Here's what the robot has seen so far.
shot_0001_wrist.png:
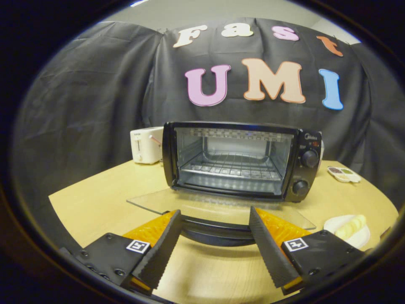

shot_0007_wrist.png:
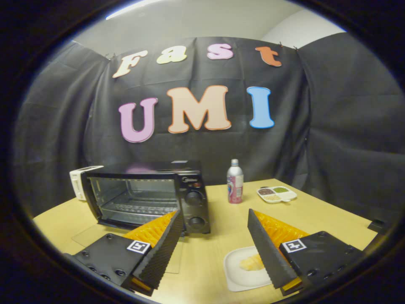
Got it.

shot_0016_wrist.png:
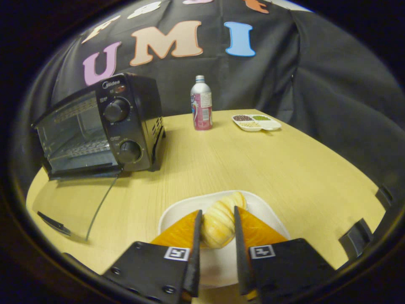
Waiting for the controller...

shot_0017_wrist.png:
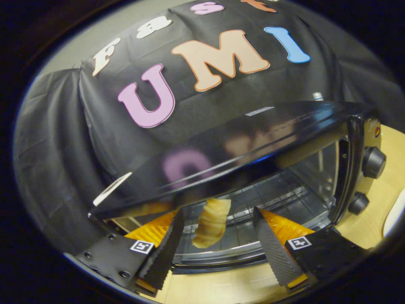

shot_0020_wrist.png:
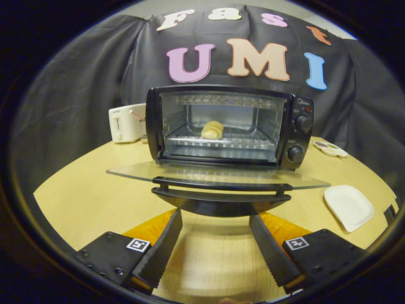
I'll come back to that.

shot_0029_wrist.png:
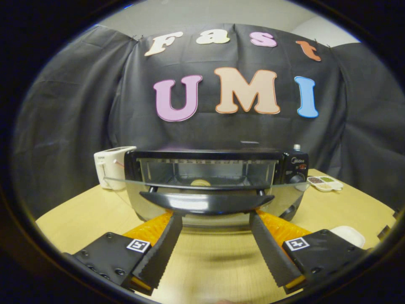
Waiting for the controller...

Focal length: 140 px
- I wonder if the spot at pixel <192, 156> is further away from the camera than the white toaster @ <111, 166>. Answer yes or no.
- no
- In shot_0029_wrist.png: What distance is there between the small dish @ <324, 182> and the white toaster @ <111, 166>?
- 33.3 inches
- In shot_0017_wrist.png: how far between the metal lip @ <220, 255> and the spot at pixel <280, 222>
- 5.2 inches
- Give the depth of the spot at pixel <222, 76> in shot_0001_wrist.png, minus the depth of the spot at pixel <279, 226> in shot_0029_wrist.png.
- 23.7 inches
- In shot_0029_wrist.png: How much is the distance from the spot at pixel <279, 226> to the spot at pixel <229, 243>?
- 7.2 inches
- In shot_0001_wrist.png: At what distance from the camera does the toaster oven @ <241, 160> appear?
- 17.9 inches
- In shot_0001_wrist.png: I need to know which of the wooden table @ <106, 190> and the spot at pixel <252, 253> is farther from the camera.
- the wooden table @ <106, 190>
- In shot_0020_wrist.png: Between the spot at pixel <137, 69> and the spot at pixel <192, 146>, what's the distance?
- 32.1 inches
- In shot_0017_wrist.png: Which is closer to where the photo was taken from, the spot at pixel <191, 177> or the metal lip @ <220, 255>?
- the spot at pixel <191, 177>
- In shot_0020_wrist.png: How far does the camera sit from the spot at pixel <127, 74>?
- 26.9 inches
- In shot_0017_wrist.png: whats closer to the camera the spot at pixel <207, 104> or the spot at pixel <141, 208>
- the spot at pixel <141, 208>
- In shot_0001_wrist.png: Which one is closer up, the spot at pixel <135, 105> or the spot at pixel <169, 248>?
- the spot at pixel <169, 248>
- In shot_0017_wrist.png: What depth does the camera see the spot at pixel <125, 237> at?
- 2.6 inches
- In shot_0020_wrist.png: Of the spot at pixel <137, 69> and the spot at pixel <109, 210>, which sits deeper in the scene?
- the spot at pixel <137, 69>
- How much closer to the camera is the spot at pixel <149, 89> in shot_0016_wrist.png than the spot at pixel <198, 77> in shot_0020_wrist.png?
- 16.9 inches
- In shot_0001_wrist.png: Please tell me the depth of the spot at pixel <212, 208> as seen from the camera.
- 11.1 inches
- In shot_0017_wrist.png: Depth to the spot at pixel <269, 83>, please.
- 18.3 inches
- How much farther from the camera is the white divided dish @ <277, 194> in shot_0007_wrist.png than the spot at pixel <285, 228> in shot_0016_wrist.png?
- 14.2 inches
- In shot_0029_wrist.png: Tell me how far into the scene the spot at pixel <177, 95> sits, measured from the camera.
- 28.0 inches
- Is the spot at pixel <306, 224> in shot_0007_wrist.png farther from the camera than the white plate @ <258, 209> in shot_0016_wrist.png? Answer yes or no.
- yes
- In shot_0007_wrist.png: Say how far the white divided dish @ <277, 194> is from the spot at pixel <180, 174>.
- 17.0 inches
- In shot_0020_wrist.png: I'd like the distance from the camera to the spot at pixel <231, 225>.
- 6.3 inches
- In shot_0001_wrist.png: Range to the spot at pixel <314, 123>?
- 22.5 inches
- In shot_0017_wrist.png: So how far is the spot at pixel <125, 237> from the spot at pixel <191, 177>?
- 2.9 inches
